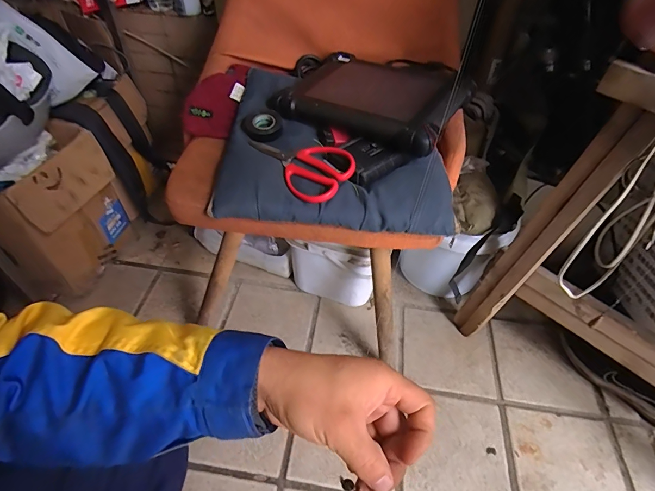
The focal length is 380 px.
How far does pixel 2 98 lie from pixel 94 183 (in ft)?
0.756

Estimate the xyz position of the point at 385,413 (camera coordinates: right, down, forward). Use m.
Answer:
(0.048, 0.140, 0.313)

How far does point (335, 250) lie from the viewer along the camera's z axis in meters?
0.769

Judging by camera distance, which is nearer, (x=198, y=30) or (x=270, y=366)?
(x=270, y=366)

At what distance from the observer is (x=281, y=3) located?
714 millimetres

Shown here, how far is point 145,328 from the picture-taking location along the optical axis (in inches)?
12.16

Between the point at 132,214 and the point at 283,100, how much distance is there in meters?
0.694

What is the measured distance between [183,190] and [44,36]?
499 millimetres

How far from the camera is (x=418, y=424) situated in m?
0.297

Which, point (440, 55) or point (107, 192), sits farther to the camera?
point (107, 192)

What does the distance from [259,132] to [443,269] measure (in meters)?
0.535

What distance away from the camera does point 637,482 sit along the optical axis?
0.706 meters

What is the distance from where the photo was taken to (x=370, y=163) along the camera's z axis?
1.895 ft

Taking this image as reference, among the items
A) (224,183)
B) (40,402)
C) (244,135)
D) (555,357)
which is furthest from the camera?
(555,357)

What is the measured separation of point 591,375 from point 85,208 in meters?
1.204

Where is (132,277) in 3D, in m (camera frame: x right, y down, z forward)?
(-0.514, 0.085, 0.996)

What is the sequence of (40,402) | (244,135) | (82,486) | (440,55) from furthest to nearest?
(440,55), (244,135), (82,486), (40,402)

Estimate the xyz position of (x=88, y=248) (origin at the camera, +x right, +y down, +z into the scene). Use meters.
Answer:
(-0.593, 0.007, 0.934)

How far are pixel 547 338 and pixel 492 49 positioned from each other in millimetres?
711

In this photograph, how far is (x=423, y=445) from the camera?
0.950 feet

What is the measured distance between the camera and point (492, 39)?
2.920 feet

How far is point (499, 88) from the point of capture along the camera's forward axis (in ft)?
3.181
